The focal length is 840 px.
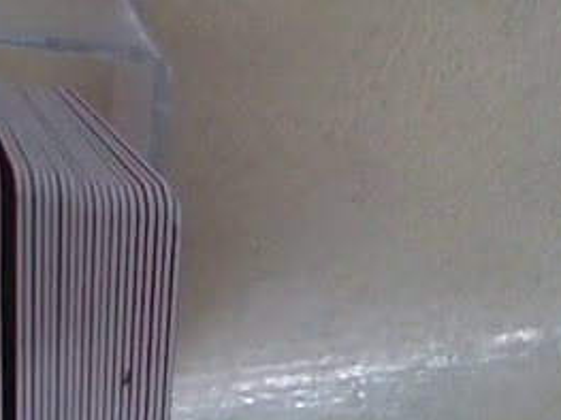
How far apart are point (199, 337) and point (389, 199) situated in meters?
0.050

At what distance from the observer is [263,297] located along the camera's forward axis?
178 mm

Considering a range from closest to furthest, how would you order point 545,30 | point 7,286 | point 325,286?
point 7,286, point 545,30, point 325,286

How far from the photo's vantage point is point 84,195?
90 mm

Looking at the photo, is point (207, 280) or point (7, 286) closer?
point (7, 286)

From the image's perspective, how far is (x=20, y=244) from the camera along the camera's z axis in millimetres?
90

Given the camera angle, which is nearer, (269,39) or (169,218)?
(169,218)

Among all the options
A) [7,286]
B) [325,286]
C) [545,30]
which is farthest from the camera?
[325,286]

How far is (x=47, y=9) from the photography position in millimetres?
161

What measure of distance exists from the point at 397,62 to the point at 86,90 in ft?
0.200

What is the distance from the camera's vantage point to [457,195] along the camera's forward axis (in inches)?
6.59

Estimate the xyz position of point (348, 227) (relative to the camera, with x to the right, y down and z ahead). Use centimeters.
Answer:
(1.3, 0.3, 17.1)

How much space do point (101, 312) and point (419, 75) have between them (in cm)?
8.8

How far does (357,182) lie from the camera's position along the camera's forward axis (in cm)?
16.8

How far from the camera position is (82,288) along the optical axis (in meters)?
0.093

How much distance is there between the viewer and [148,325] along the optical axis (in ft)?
0.314

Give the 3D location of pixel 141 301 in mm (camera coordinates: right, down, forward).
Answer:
(-16, 10, 95)

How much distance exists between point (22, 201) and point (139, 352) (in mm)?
22

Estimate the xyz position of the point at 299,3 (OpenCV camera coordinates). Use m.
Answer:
(0.003, -0.039, 0.157)

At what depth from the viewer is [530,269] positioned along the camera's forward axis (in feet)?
0.563

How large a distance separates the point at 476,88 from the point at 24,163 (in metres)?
0.095

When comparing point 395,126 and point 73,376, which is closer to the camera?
point 73,376
